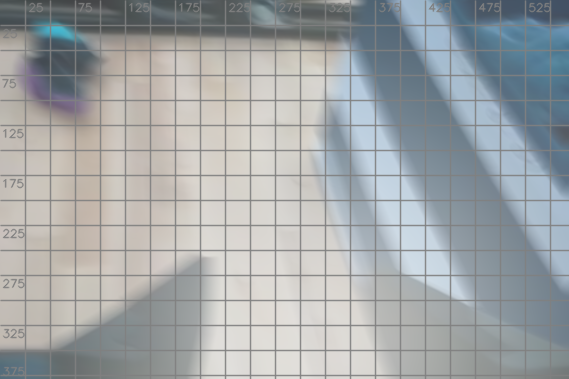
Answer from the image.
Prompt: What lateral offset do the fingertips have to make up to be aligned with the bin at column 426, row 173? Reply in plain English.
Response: Approximately 11 cm right.

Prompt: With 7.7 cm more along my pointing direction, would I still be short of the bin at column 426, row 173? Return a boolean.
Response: true

